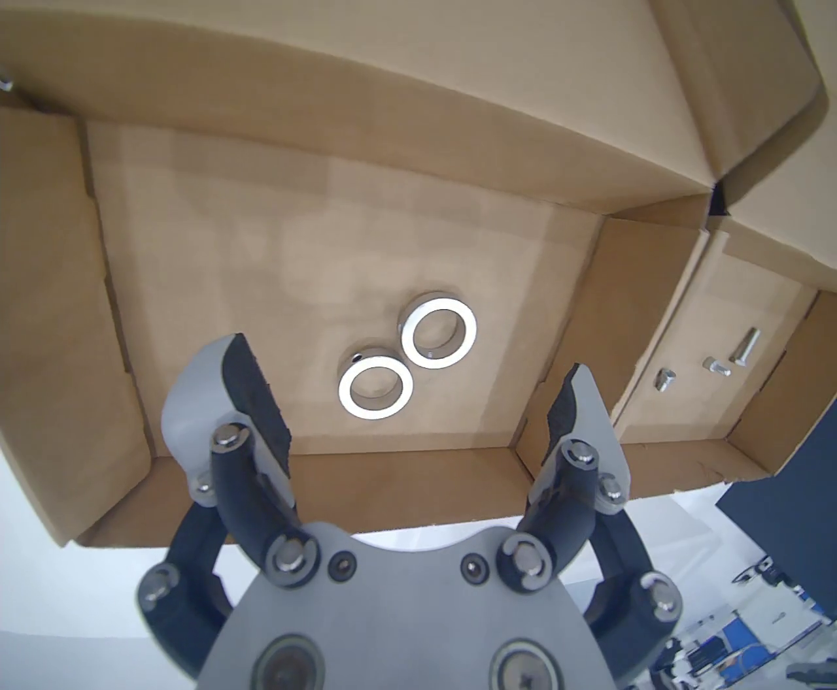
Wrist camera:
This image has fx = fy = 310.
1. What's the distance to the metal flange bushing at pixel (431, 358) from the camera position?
about 0.209 m
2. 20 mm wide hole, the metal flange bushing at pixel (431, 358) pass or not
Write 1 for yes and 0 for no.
0
